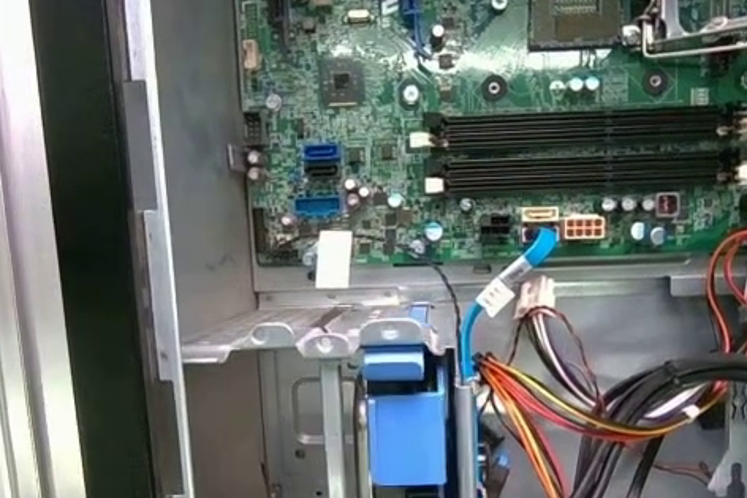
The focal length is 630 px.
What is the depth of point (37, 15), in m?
0.148
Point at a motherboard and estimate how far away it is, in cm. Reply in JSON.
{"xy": [453, 101], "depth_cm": 29.7}
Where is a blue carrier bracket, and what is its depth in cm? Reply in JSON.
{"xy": [407, 402], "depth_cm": 17.4}
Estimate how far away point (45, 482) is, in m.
0.355
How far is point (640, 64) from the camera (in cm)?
29.1
